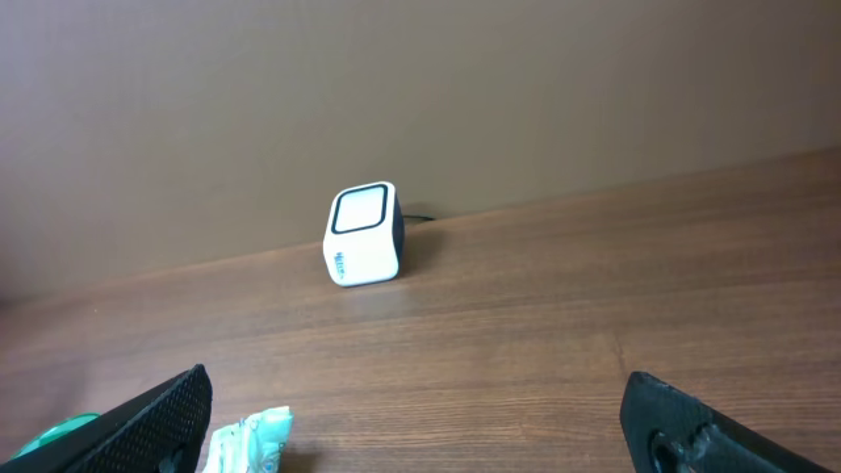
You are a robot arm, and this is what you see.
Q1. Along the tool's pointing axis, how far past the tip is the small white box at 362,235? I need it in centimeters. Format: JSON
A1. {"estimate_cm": 38.6}

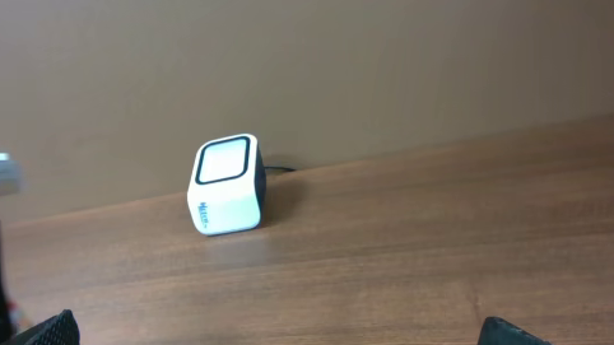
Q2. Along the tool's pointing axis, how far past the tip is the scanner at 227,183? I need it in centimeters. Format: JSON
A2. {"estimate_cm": 38.9}

